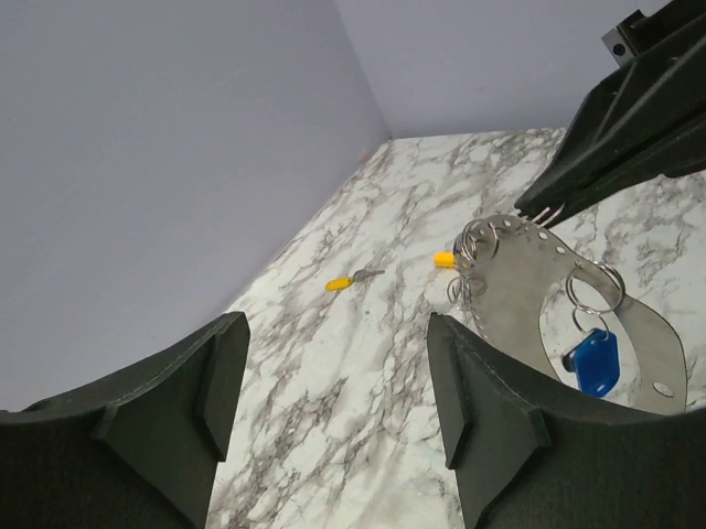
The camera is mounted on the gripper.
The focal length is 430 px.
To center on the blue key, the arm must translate right.
